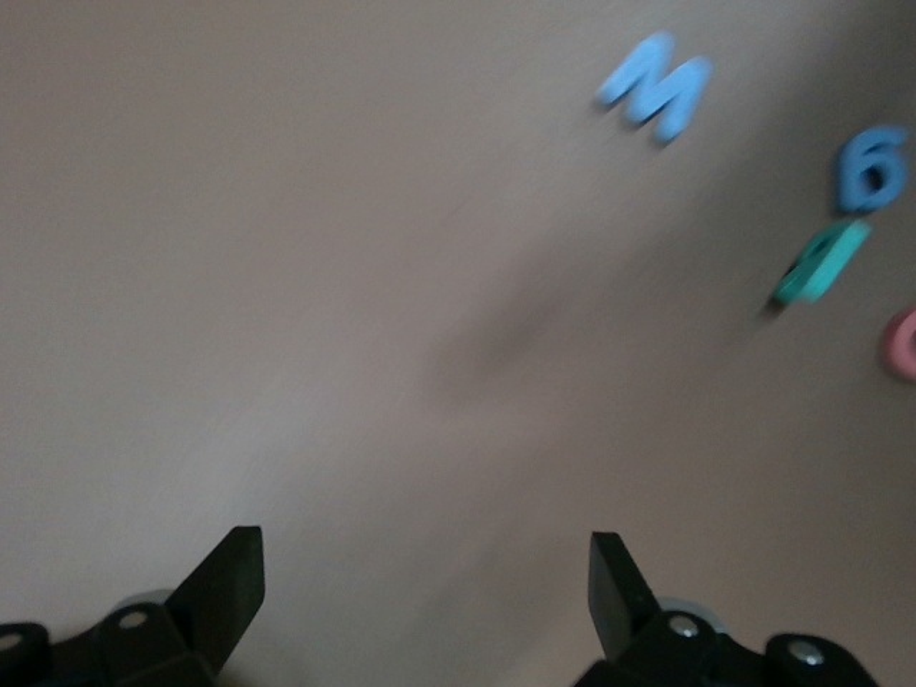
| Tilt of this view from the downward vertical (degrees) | 7 degrees |
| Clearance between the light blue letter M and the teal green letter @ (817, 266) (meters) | 0.072 metres |
